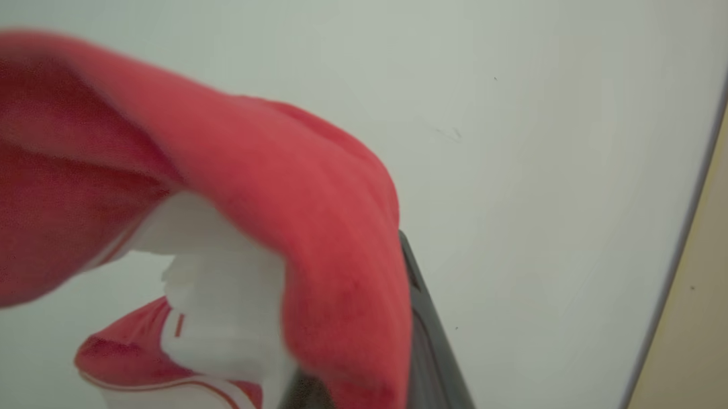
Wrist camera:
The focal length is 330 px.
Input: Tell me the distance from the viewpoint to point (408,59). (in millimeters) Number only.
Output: 404
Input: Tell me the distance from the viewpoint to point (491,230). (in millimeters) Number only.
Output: 495
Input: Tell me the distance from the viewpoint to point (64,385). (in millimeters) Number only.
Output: 293
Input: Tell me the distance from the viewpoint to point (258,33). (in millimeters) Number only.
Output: 305
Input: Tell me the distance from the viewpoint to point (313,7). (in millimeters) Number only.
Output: 317
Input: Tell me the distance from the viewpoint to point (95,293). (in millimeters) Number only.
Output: 294
